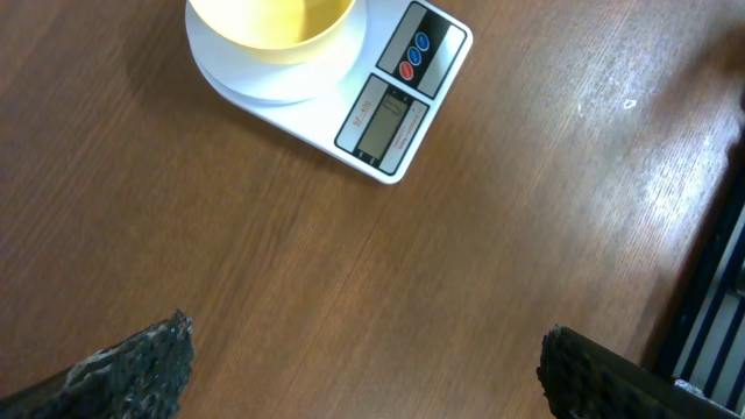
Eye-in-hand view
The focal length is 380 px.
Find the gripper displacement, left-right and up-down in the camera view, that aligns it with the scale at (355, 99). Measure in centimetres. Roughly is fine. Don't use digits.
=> one centimetre to the left, then two centimetres up
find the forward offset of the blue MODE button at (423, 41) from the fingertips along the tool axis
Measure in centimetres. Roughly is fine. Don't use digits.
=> twenty-seven centimetres
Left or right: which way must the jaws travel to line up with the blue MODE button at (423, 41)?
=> right
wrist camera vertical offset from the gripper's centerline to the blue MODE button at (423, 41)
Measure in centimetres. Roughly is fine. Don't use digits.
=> six centimetres up
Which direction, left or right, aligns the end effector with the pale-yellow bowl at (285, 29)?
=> left
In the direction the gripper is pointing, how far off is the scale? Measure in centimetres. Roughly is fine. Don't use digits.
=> twenty-four centimetres
